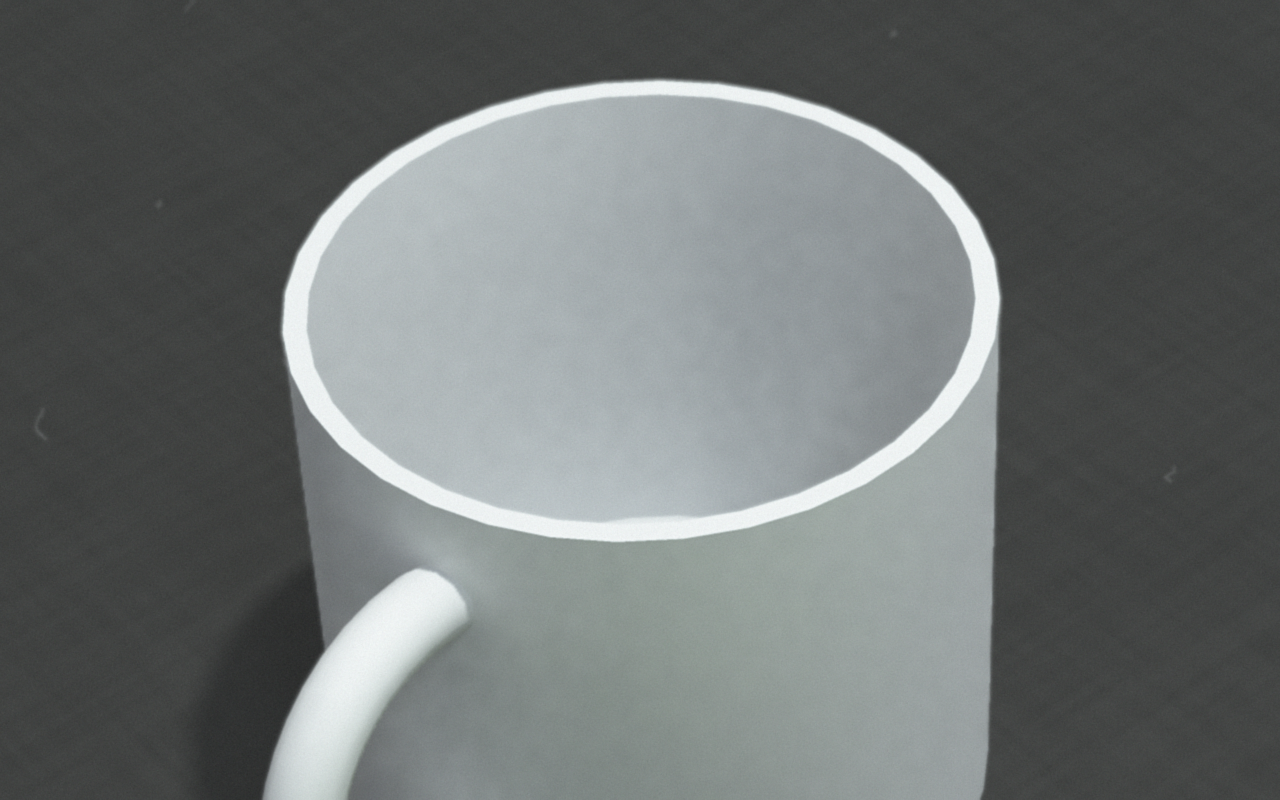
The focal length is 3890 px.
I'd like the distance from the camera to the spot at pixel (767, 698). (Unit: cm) Maybe 48.2 cm.
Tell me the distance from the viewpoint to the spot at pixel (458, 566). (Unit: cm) The depth is 47.2 cm.
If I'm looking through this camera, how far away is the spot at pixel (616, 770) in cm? Roughly 48.7 cm from the viewpoint.
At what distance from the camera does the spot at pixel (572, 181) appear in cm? Approximately 53.5 cm.
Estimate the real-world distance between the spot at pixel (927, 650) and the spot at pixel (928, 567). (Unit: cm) Roughly 1.5 cm.
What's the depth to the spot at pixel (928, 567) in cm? The camera is 48.7 cm from the spot at pixel (928, 567).
